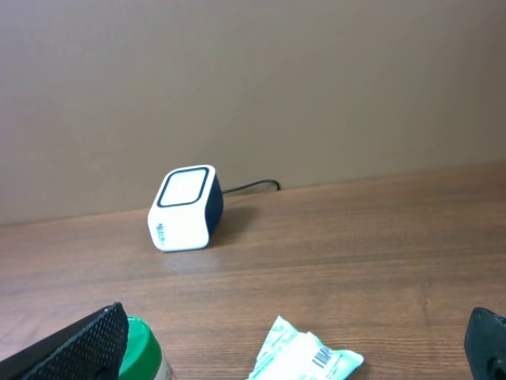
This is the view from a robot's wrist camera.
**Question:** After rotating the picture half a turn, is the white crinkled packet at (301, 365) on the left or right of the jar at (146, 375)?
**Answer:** Left.

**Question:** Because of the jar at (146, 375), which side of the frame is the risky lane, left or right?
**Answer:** Left.

